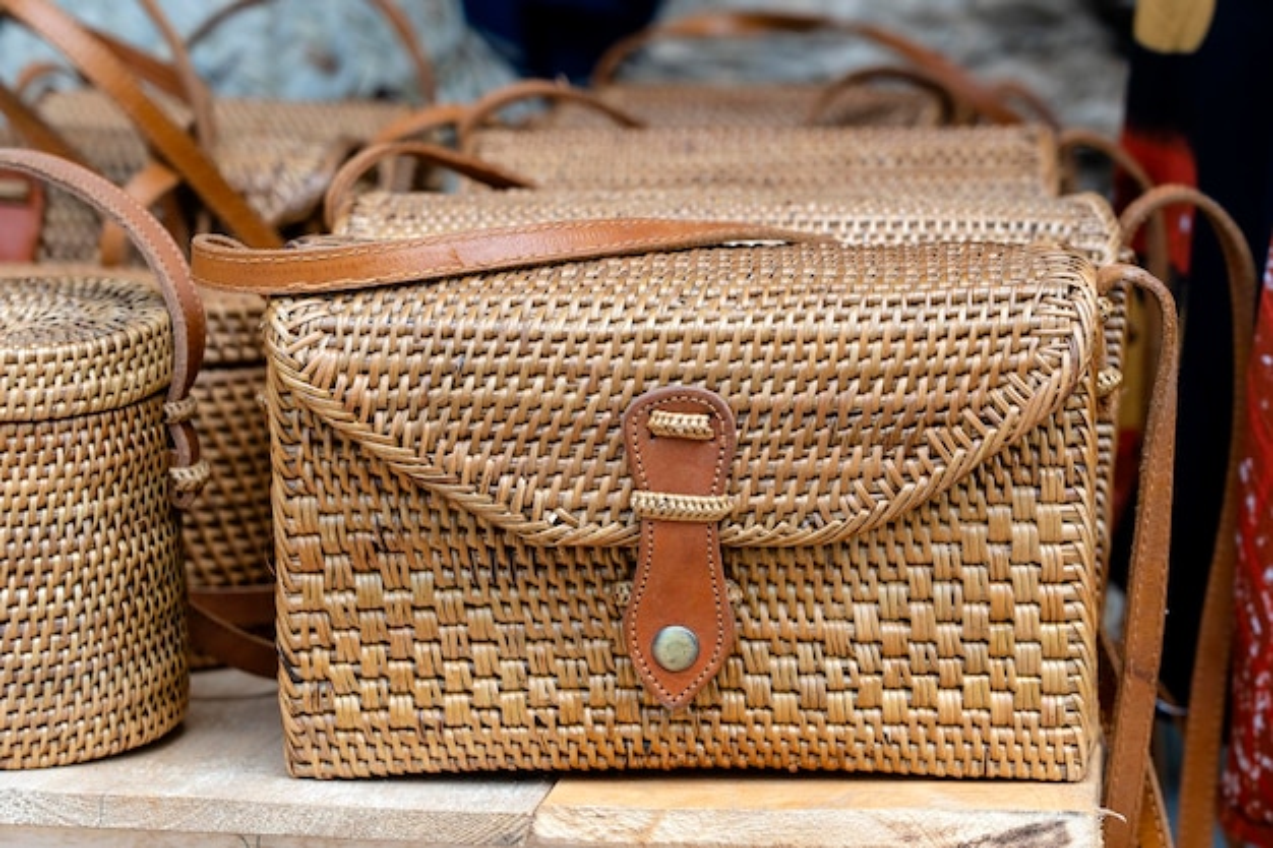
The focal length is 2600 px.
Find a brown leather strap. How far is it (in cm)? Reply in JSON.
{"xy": [454, 255], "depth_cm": 65.1}
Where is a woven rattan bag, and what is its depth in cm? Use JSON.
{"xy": [690, 505], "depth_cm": 63.2}
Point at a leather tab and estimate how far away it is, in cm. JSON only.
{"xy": [680, 541], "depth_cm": 63.8}
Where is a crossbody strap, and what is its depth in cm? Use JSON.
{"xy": [820, 23], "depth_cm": 102.1}
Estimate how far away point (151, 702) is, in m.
0.69
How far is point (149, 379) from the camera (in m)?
0.68
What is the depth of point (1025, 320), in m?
0.63
